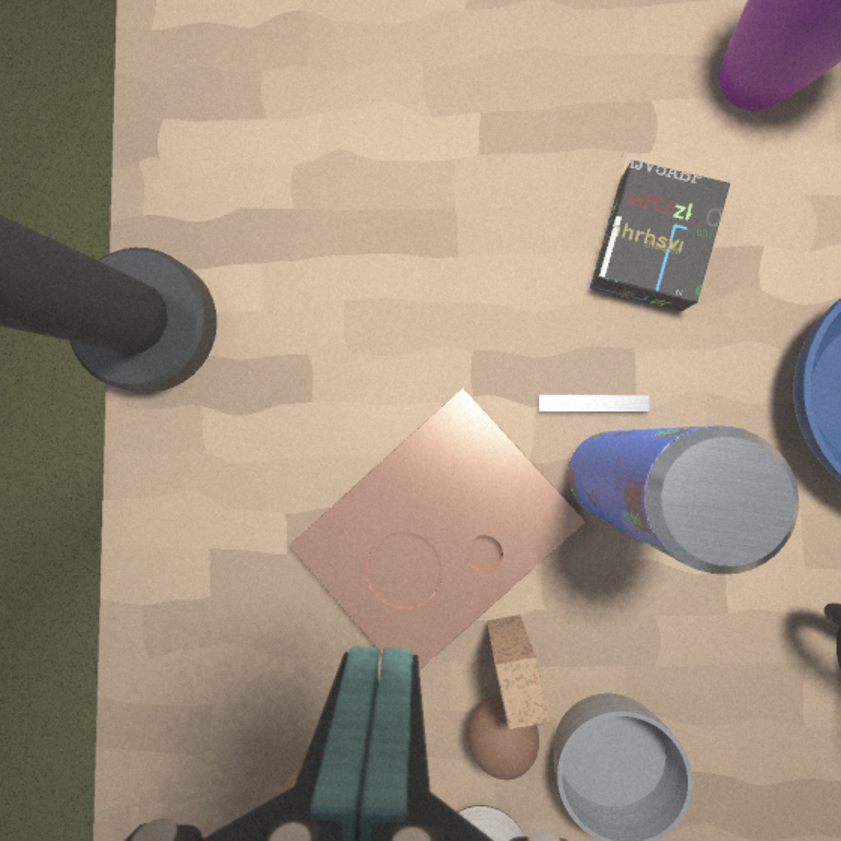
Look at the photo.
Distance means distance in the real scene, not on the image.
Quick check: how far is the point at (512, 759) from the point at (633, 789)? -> 0.092 m.
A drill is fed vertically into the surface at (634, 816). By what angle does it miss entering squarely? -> 83 degrees.
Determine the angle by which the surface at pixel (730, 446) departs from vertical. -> 90 degrees.
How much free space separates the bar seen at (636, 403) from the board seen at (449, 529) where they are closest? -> 0.025 m.
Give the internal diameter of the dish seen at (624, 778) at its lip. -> 0.068 m.
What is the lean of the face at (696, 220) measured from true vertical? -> 90 degrees.
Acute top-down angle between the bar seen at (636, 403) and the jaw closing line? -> 2 degrees.
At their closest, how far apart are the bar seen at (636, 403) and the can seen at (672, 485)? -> 0.012 m.
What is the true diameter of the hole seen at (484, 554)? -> 0.022 m.
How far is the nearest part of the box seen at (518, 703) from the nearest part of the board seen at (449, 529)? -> 0.007 m.
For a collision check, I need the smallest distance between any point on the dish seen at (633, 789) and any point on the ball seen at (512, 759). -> 0.012 m.
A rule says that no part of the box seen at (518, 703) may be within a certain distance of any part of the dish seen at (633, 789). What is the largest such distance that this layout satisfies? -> 0.031 m.
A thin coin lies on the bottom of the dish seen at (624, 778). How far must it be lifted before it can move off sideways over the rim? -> 0.024 m.
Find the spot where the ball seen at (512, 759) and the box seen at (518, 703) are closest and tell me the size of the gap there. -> 0.007 m.
